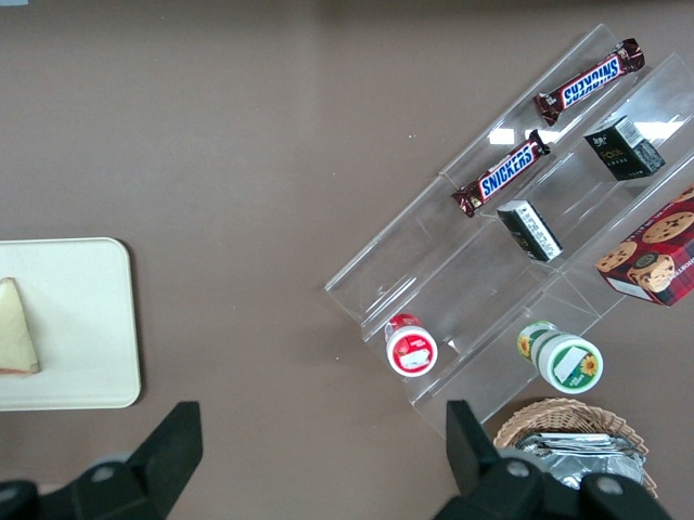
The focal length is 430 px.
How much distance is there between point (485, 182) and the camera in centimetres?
52.4

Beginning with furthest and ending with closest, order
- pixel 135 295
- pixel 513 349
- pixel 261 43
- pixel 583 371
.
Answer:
pixel 135 295 → pixel 261 43 → pixel 513 349 → pixel 583 371

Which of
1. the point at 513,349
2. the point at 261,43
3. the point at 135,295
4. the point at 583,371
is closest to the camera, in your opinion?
the point at 583,371

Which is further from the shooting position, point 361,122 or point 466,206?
point 361,122

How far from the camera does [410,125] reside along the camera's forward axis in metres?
0.602

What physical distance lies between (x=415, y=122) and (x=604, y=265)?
302mm

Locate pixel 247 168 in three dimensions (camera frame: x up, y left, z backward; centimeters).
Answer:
(12.5, 15.0, -60.9)

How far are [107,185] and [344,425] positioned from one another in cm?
49.0

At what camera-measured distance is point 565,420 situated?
0.628 metres

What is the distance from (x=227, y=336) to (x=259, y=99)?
1.129 ft

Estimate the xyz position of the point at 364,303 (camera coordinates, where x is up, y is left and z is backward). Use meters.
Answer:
(-0.069, -0.016, -0.628)

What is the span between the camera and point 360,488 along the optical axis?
0.660 meters

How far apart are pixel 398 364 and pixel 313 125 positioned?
35.4 centimetres

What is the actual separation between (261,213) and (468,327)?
0.339 m

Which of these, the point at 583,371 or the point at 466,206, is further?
the point at 466,206

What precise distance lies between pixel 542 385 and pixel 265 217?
47.4cm

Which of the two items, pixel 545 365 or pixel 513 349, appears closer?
pixel 545 365

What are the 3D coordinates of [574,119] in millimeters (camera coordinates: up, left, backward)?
(183, -294, -577)

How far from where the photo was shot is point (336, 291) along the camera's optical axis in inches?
24.59

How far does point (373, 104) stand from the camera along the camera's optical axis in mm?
599

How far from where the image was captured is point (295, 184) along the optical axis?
611 millimetres

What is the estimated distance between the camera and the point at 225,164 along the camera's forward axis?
609 mm

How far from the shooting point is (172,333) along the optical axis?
25.11 inches
